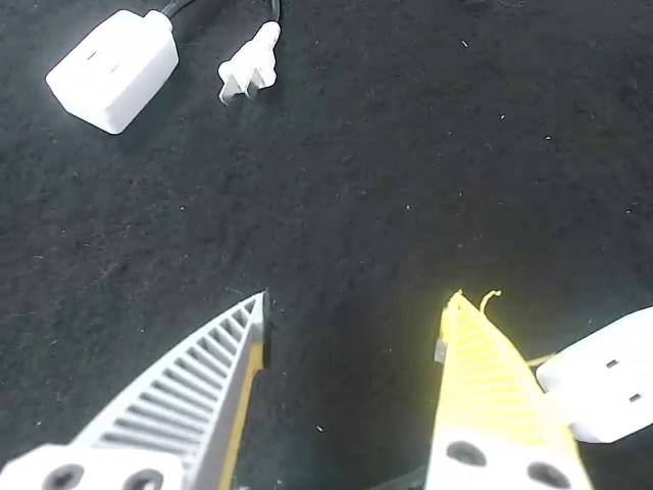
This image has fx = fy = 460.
Question: From this vantage point, how far off is point 85,286 (cm)?
Answer: Close to 17.2 centimetres.

Question: From this vantage point, how far off is the loose white plug at 250,71 (cm)?
Answer: Close to 19.9 centimetres.

Question: From this vantage point, how far off is point 261,412 (cm)?
Answer: Close to 15.8 centimetres.

Question: From this vantage point, how far off is point 249,193 (cm)?
Answer: Close to 19.2 centimetres.

Question: From this vantage point, how far off is point 273,139 (cm)?
Answer: Close to 20.5 centimetres.

Question: From this vantage point, how far off is point 586,241 (cm)?
Answer: Close to 19.4 centimetres.

Question: How far away from the viewer does point 352,188 sit (cm)?
Answer: About 19.7 centimetres from the camera.

